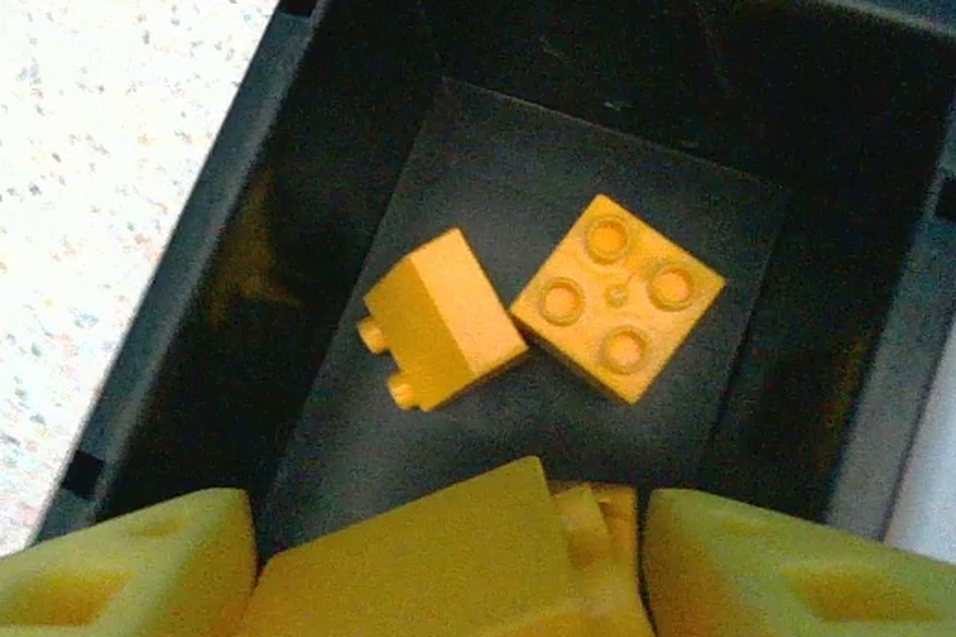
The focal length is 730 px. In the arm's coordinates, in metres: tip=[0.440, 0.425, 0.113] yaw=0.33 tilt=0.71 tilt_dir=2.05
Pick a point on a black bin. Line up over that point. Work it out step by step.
Black bin: at (495, 48)
Spot straight below the gripper: (449, 526)
Gap right in the image ~ 0.005 m
Gap up in the image ~ 0.103 m
Image right, in the arm's axes = (cos(yaw), sin(yaw)) = (cos(0.33), sin(0.33)) = (0.946, 0.324)
Image up, in the arm's axes = (-sin(yaw), cos(yaw)) = (-0.324, 0.946)
Move = gap right * image right + gap up * image up = 0.005 * (0.946, 0.324) + 0.103 * (-0.324, 0.946) = (-0.029, 0.099) m
Target = tip + move = (0.440, 0.425) + (-0.029, 0.099) = (0.411, 0.524) m
Length of the move = sqrt((-0.029)**2 + 0.099**2) = 0.103 m
Lined up to begin with (within 0.02 m)? 0.103 >= 0.02, so no
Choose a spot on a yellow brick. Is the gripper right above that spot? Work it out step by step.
Yellow brick: at (613, 301)
Spot straight below the gripper: (449, 526)
Gap right in the image ~ 0.028 m
Gap up in the image ~ 0.038 m
Image right, in the arm's axes = (cos(yaw), sin(yaw)) = (cos(0.33), sin(0.33)) = (0.946, 0.324)
Image up, in the arm's axes = (-sin(yaw), cos(yaw)) = (-0.324, 0.946)
Move = gap right * image right + gap up * image up = 0.028 * (0.946, 0.324) + 0.038 * (-0.324, 0.946) = (0.014, 0.045) m
Target = tip + move = (0.440, 0.425) + (0.014, 0.045) = (0.454, 0.470) m
Length of the move = sqrt(0.014**2 + 0.045**2) = 0.047 m
Lined up (within 0.02 m)? 0.047 >= 0.02, so no
